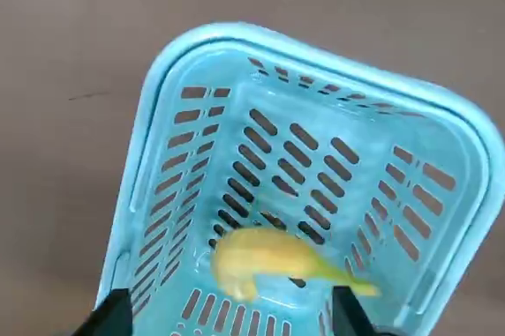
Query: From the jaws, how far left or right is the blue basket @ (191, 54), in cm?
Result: Approximately 2.5 cm to the left.
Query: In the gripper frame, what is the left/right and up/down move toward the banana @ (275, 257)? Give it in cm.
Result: Shift 2.6 cm to the right and 3.2 cm down.
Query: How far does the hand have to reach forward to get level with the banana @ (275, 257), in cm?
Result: About 12.5 cm, forward only.
